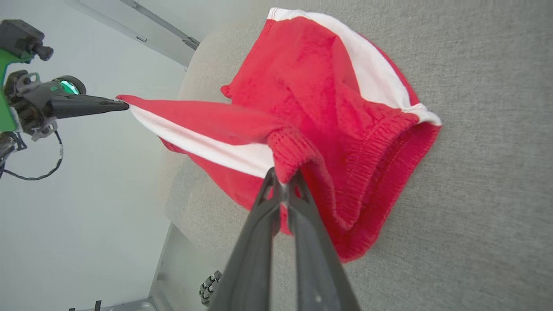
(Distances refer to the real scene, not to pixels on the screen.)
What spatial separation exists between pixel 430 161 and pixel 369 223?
0.062m

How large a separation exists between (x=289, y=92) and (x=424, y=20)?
138 mm

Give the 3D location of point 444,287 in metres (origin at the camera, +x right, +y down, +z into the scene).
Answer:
(0.107, 0.084, 0.132)

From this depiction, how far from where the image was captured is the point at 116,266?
0.974 meters

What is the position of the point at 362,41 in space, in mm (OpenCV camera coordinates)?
(80, -106, 197)

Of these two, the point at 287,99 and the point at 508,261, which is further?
the point at 287,99

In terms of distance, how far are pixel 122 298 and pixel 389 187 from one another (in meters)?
1.329

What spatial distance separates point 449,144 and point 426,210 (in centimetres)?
4.8

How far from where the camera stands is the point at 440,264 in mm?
135

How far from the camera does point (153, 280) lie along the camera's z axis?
106.7 cm

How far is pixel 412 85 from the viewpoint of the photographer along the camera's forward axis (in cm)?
17.0

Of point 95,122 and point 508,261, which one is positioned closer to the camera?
point 508,261

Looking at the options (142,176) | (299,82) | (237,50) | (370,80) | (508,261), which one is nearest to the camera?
(508,261)

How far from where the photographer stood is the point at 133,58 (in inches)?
33.28

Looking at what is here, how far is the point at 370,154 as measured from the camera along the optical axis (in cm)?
15.6

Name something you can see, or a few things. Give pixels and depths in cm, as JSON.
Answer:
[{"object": "garment", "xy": [319, 81], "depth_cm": 21.4}]

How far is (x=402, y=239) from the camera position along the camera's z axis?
15.3 centimetres

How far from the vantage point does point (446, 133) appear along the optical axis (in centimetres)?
14.7
